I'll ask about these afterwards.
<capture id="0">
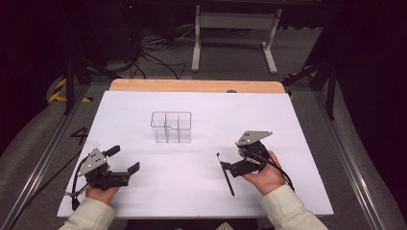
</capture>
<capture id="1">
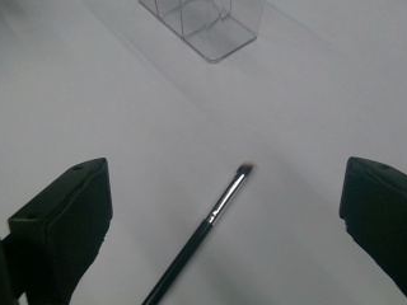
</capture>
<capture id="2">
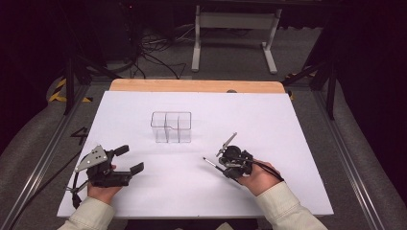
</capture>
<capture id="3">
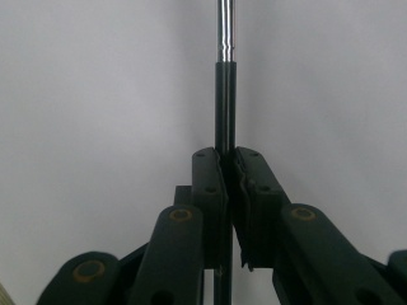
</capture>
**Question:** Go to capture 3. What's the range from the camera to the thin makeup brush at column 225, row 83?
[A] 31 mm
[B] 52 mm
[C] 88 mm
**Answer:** [C]

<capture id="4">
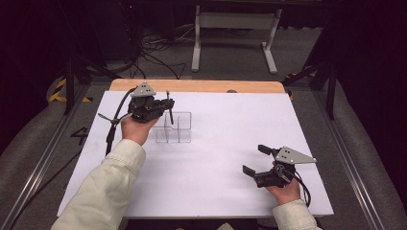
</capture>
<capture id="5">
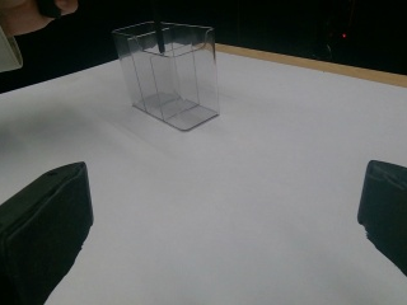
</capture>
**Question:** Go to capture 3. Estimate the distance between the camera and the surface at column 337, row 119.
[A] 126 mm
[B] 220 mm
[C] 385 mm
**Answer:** [A]

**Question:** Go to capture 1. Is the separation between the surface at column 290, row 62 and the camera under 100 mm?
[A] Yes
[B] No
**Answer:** [B]

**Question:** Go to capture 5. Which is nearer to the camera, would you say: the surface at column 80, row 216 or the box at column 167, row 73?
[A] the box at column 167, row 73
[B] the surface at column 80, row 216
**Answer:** [B]

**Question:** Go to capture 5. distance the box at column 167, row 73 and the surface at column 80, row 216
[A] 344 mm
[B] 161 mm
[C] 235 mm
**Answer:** [C]

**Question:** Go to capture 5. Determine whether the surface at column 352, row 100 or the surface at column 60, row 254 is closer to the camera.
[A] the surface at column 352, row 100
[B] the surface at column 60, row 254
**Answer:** [B]

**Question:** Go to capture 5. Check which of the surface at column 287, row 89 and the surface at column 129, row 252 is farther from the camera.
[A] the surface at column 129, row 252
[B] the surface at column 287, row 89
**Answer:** [B]

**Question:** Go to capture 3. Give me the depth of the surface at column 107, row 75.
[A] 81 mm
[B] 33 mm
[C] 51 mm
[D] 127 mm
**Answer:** [D]

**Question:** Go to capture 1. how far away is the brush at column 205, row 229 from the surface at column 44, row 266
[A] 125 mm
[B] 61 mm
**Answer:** [A]

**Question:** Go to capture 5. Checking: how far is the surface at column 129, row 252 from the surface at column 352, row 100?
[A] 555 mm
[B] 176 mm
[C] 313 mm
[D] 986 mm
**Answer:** [C]

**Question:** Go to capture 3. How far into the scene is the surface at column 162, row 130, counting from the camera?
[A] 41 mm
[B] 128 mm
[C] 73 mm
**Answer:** [B]

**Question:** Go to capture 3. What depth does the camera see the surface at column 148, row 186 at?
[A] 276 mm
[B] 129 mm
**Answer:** [B]

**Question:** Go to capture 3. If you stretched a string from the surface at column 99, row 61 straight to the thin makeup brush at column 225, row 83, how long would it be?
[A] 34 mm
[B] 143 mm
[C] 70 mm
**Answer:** [C]

